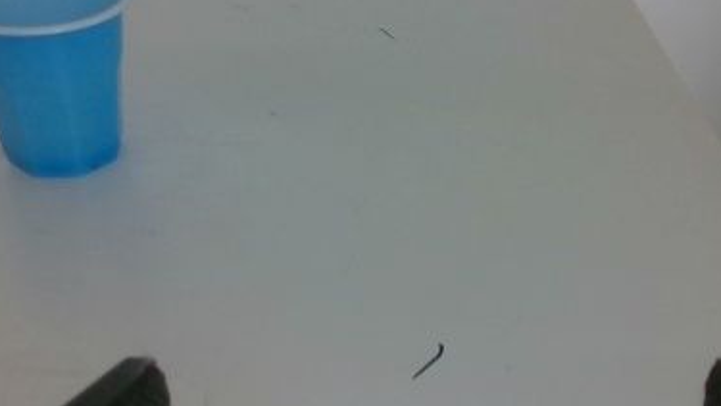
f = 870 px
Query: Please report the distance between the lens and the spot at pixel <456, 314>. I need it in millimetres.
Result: 321 mm
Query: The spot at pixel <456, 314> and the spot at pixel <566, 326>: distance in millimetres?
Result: 41 mm
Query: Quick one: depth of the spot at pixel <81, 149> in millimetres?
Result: 379 mm
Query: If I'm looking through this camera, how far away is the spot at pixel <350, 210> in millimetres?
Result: 370 mm
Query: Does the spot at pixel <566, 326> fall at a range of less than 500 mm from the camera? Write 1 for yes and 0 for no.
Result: 1
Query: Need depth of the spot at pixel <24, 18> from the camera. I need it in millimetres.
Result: 376 mm
